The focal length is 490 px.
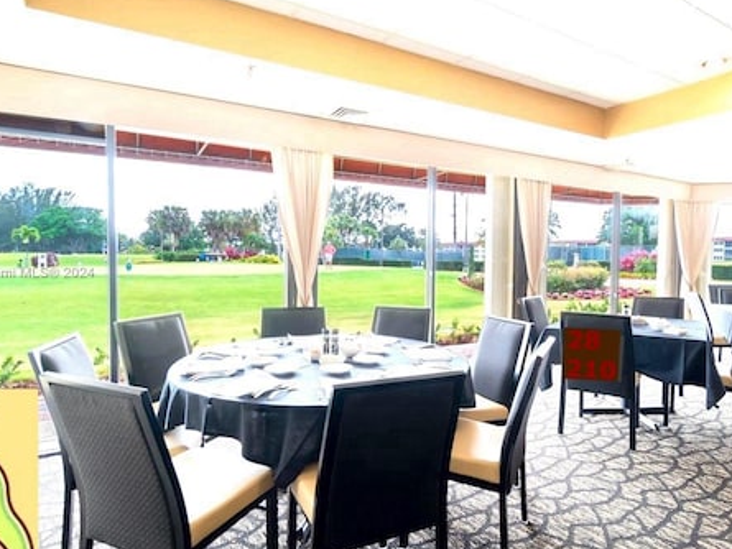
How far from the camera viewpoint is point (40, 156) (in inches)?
152

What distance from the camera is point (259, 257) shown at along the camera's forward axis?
4.96 m

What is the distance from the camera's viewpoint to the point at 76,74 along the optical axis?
3.55 m

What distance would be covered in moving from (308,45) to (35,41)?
1.53 metres

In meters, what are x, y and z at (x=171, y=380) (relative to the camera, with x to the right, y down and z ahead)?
(-0.91, 0.50, 2.41)

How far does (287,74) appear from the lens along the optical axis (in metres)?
3.24

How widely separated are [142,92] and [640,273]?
7.29m

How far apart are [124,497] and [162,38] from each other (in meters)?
2.32

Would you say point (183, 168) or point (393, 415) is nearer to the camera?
point (393, 415)

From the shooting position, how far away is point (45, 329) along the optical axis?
4.80 metres

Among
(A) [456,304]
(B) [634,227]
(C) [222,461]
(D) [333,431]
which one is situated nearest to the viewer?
(D) [333,431]

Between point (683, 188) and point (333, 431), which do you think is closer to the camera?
point (333, 431)

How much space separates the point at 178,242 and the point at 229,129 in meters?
1.48

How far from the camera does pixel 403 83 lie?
137 inches

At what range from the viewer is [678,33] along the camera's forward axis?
116 inches

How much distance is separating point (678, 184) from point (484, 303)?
4.26 meters

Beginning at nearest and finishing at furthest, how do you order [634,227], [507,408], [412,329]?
[507,408], [412,329], [634,227]

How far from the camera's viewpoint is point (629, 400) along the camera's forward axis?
337 cm

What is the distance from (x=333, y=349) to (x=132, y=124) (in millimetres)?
2381

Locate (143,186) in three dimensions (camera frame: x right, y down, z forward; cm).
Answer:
(-186, -75, 431)

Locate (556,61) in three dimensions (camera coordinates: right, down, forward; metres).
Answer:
(1.41, -1.57, 3.47)

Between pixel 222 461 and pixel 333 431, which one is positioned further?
pixel 222 461

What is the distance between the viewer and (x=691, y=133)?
428cm
